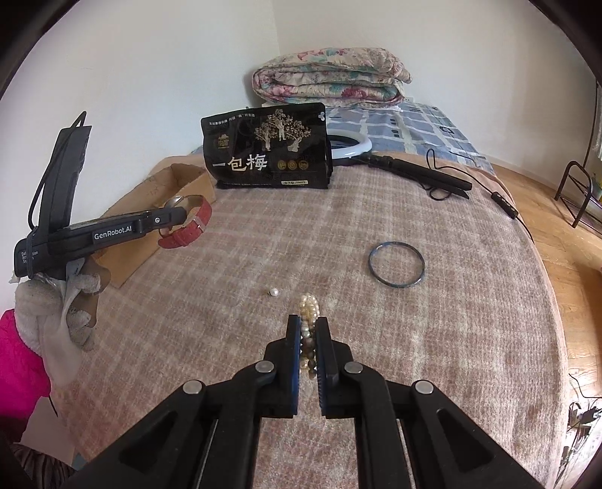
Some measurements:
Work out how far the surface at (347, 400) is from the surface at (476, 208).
Close to 41.5 centimeters.

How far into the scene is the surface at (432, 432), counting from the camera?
The depth is 4.1 centimeters.

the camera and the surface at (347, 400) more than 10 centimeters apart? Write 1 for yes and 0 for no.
0

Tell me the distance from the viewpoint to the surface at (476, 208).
Its depth is about 31.9 centimeters.

